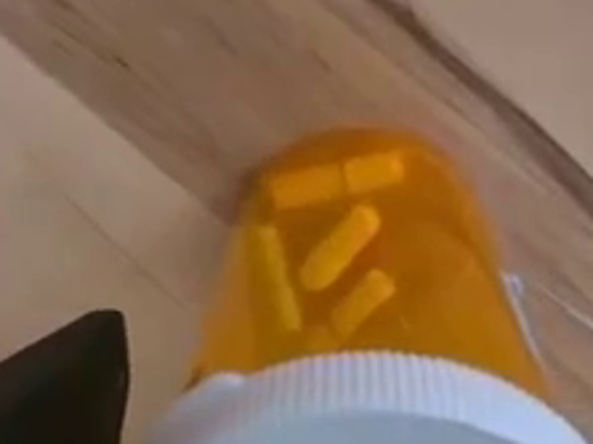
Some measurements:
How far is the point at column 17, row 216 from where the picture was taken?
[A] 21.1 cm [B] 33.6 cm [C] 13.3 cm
C
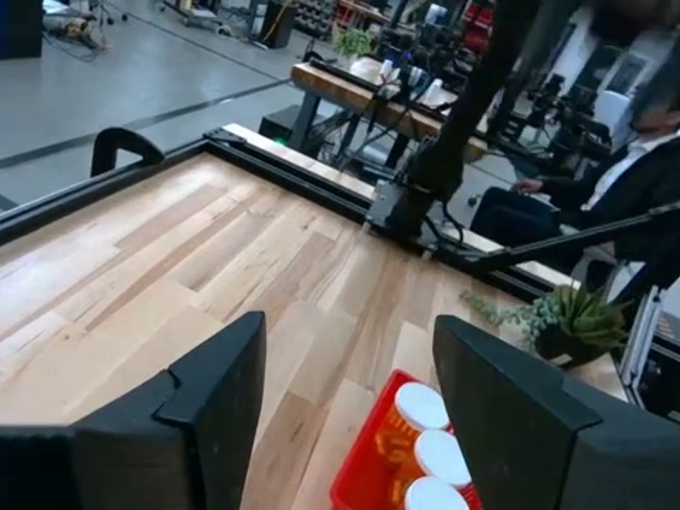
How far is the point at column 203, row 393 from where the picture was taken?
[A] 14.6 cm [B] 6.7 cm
B
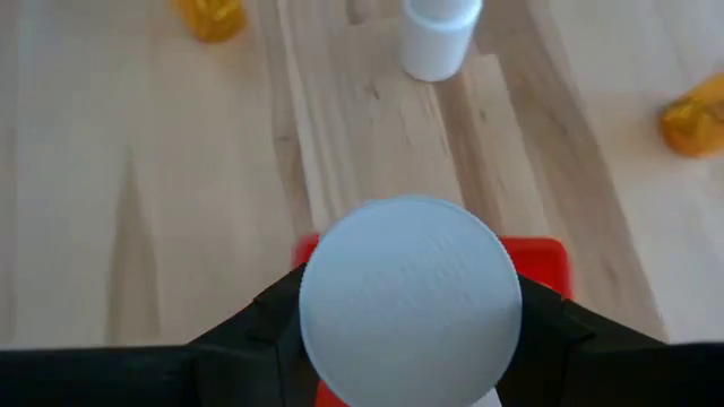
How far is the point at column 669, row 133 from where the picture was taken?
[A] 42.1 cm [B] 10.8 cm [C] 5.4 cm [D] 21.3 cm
D
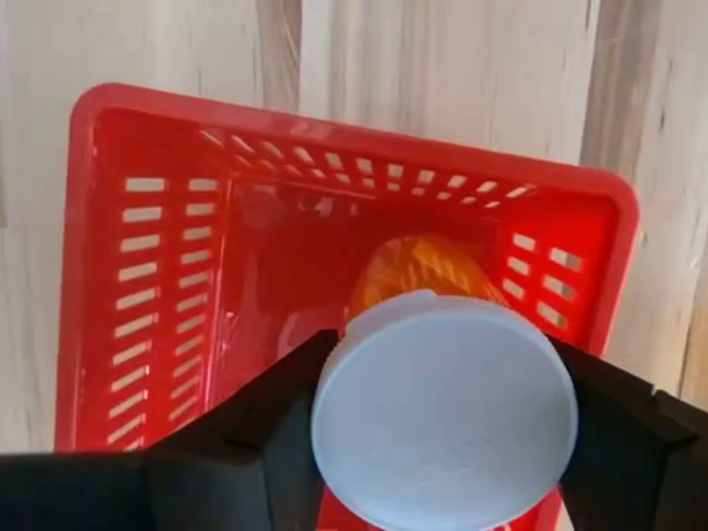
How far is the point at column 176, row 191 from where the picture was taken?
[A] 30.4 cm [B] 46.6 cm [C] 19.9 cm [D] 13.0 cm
D
